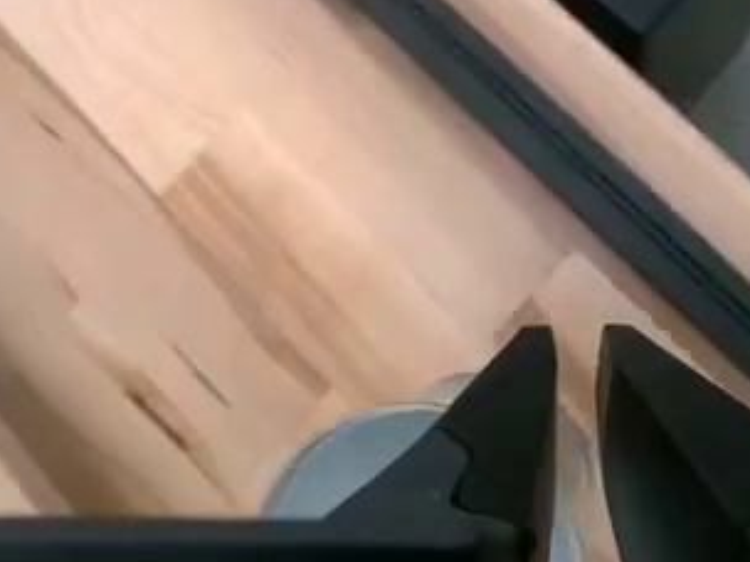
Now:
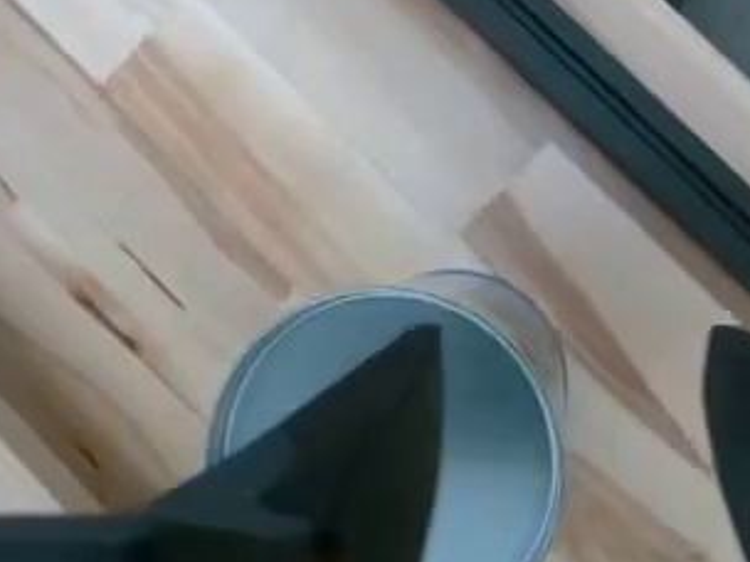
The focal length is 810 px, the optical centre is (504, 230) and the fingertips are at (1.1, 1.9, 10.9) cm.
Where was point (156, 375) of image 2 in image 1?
[202, 473]
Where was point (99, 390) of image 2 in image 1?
[148, 488]
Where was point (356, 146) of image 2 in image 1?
[397, 258]
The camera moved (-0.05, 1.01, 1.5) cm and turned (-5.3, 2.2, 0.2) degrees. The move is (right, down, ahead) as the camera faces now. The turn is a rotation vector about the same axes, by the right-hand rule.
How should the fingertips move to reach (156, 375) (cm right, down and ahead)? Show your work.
In image 1: (202, 473)
Lens distortion: small
Corrected for the turn = (202, 473) rotated by (5.3, -2.2, -0.2) degrees = (174, 397)
Shift in y = 397 − 375 = 22 px
Pixels from centre = 397 − 230 = 167 px
Depth = (focal length × move down − pixels from centre × move ahead) / shift = (810 × 1.01 − 167 × 1.5) / 22 = (818.1 − 250.5) / 22 = 567.6 / 22 = 25.8 cm
Right of the camera = (x − centre x) × depth / focal length = (156 − 504) × 25.8 / 810 = -11.1 cm
Down from the camera = (y − centre y) × depth / focal length = (375 − 230) × 25.8 / 810 = 4.6 cm
From the fingertips = (right, down, depth) − fingertips = (-11.1, 4.6, 25.8) − (1.1, 1.9, 10.9) = (-12.2, 2.7, 14.9) cm
Would closing now pinch that exact spot? no
